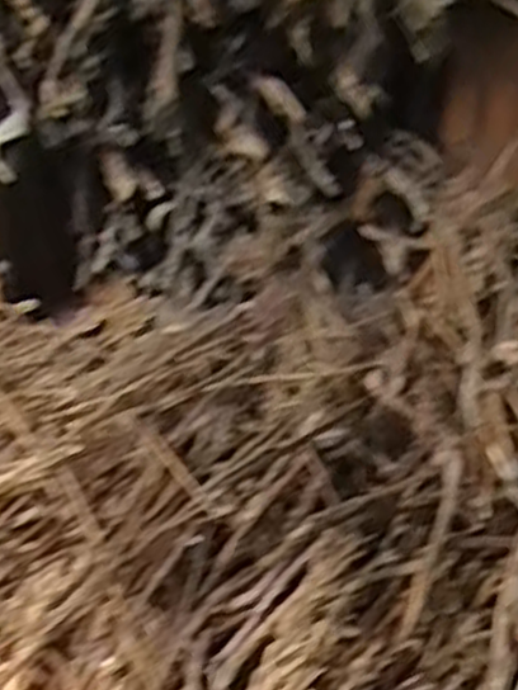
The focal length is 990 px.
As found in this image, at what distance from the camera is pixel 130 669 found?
1273 mm

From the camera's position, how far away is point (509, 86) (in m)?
1.651

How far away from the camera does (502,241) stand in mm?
1291

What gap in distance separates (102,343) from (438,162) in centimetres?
63.1

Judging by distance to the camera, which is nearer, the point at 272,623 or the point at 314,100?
the point at 272,623

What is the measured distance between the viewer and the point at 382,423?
1281mm

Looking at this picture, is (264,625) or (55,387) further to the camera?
(55,387)

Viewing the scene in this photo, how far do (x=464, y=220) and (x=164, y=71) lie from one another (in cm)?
48.7

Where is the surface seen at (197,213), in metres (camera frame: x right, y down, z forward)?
(-0.108, -0.235, 1.816)

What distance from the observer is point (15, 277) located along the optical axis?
180.7 centimetres

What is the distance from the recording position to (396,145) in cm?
164.0

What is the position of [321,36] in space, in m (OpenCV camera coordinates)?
(0.092, -0.443, 1.455)

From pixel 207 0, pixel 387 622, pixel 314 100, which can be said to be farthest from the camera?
pixel 314 100

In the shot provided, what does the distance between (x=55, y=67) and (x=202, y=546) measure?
0.805m

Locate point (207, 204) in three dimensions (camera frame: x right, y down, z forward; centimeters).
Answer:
(-8.8, -24.4, 176.6)

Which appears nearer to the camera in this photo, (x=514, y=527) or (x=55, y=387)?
(x=514, y=527)

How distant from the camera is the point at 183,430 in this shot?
131.6 cm

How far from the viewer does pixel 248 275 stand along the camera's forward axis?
1.643 meters

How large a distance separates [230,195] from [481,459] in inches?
28.07

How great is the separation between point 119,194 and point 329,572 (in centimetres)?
87.6

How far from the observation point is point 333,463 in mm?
1281

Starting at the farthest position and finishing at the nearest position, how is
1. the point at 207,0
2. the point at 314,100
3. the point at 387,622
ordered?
the point at 314,100
the point at 207,0
the point at 387,622

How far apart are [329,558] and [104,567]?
271 millimetres
